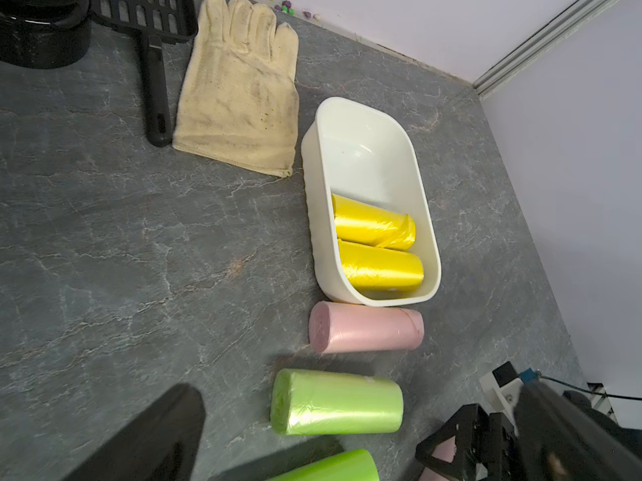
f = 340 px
Query: Compare the green roll near (324, 403) and the stained beige cloth near (237, 111). Which is longer in real life?
Result: The stained beige cloth.
Query: To move the stained beige cloth near (237, 111) onto the spot where the plain white plastic storage box near (360, 164) is, which way and how far in camera left/right, up/down and forward/back? Roughly is fine.
Result: 6 inches to the right, 2 inches down, 4 inches forward.
Query: In the frame, is the pink trash-bag roll near (347, 328) to the right or to the left of the stained beige cloth near (237, 111)?
Result: Right.
Query: Would getting the plain white plastic storage box near (360, 164) to the pink trash-bag roll near (347, 328) involve moving it closer to the camera or farther from the camera?
Result: Closer.
Query: In image coordinates, must the pink trash-bag roll near (347, 328) move up or down to reach the green roll near (324, 403)?
Result: Down.
